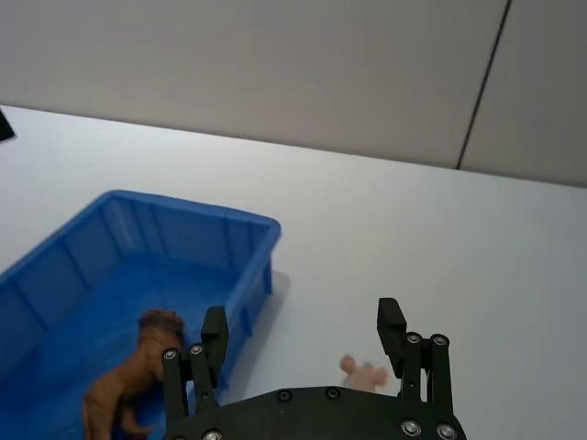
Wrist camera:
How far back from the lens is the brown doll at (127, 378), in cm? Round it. Around 24 cm
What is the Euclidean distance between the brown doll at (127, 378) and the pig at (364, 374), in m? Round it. Around 0.16 m
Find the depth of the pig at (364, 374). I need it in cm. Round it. Around 23 cm
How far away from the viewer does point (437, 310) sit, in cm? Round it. Around 32 cm
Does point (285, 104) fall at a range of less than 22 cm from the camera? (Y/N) N
